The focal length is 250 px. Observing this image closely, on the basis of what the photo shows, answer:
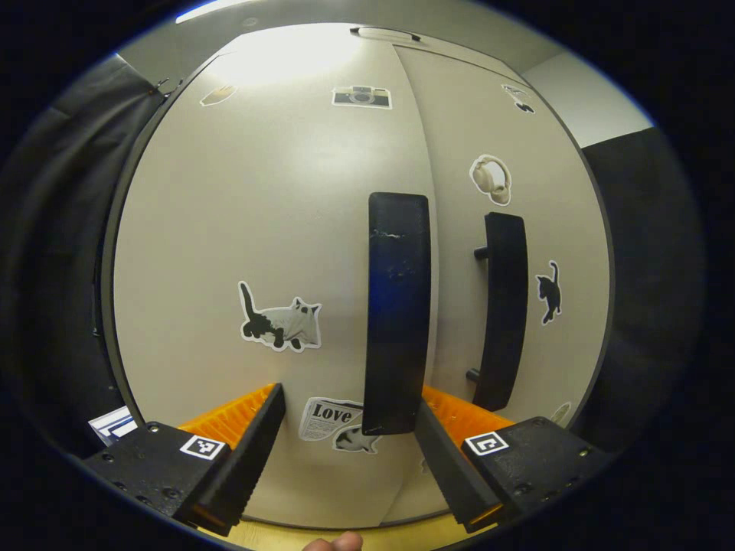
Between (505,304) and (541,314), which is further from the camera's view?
(541,314)

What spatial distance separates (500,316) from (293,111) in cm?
21.3

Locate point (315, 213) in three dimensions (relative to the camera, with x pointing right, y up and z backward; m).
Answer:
(-0.030, 0.042, -0.139)

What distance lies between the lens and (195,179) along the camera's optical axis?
5.07 inches

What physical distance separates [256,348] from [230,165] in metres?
0.14

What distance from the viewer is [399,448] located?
136mm

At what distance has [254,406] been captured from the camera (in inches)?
4.01

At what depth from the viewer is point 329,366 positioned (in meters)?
0.13

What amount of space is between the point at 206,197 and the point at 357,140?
11.2 centimetres

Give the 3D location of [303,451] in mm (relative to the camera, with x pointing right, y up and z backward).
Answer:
(-41, -145, -128)

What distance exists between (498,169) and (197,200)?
0.741 ft

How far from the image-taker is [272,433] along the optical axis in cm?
9.8

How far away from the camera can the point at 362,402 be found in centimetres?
13.6

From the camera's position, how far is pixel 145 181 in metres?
0.12

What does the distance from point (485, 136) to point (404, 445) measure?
0.29 m

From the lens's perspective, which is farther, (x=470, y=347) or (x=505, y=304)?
(x=470, y=347)

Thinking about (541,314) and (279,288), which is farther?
(541,314)

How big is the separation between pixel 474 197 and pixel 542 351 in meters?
0.15

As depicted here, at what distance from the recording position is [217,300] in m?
0.13

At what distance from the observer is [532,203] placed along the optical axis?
0.537 ft

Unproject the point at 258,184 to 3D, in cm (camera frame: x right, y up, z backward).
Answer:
(-6.8, 6.7, -13.5)
